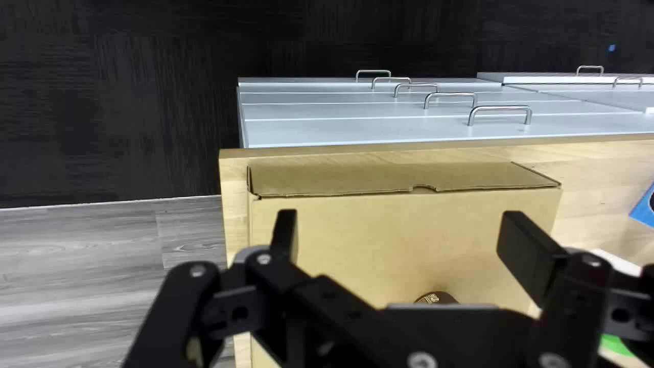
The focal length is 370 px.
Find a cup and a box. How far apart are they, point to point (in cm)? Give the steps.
Cup: pixel (437, 297), depth: about 38.4 cm
Box: pixel (378, 230), depth: about 35.1 cm
Difference across the image: about 9.7 cm
Depth difference = 38.4 - 35.1 = 3.3 cm
Straight-line distance = sqrt(difference across the image^2 + depth difference^2) = sqrt(9.7^2 + 3.3^2) = 10.2 cm
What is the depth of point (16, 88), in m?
1.011
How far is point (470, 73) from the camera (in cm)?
135.5
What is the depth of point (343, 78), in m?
1.126
